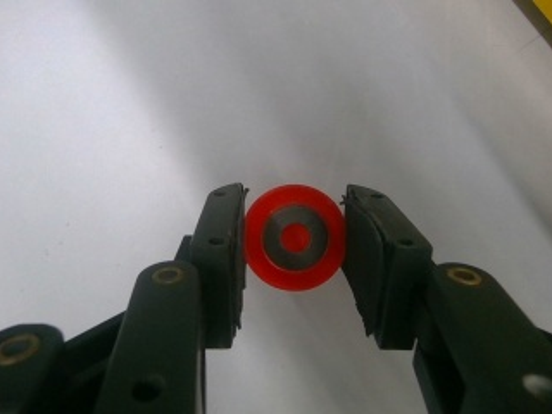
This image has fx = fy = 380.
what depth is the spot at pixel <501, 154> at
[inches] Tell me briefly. It's about 6.0 in away.
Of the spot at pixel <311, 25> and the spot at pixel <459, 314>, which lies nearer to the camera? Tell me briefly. The spot at pixel <459, 314> is nearer.
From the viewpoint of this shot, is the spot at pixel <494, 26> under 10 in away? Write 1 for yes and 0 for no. 1
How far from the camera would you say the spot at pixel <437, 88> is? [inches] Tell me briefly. Looks like 6.1 in.
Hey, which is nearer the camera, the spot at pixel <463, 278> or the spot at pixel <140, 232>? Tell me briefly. The spot at pixel <463, 278> sits closer.
